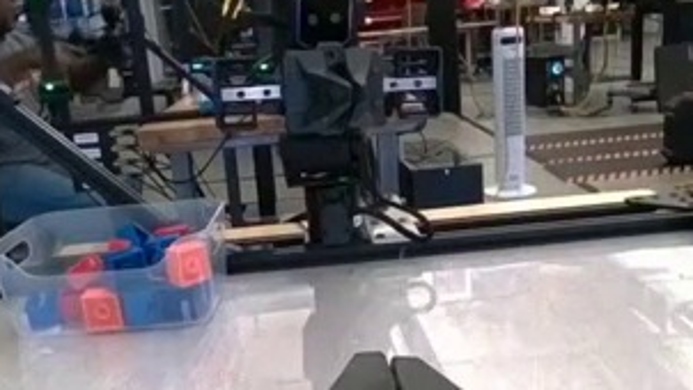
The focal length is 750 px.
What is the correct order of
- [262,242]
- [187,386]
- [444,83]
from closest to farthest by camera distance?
[187,386], [444,83], [262,242]

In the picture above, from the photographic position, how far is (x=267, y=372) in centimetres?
50.5

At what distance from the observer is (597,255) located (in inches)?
27.22

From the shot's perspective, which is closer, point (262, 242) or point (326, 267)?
point (326, 267)

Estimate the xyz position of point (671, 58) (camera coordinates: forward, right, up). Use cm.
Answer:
(402.2, 165.8, 69.1)

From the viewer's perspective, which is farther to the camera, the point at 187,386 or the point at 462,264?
the point at 462,264

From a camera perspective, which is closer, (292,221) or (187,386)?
(187,386)

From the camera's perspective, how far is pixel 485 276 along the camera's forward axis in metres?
0.661

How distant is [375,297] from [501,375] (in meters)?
0.164

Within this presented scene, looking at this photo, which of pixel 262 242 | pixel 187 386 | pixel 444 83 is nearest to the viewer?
pixel 187 386

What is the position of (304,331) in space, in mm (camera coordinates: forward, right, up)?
(567, -33, -104)

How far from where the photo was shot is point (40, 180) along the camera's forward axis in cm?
79.6

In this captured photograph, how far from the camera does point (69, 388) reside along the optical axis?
493mm

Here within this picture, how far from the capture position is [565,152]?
322.3cm

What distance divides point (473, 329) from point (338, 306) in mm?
114

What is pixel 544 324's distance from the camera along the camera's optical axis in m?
0.553

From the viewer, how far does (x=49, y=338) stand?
58.0 centimetres

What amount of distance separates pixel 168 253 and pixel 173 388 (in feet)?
0.460

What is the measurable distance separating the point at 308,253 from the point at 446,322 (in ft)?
0.662

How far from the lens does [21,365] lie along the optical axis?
0.534 meters

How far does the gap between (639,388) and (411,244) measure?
31.5 centimetres

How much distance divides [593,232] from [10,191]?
1.956 feet

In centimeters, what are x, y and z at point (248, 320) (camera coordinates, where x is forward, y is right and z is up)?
(59.2, -7.9, -10.0)
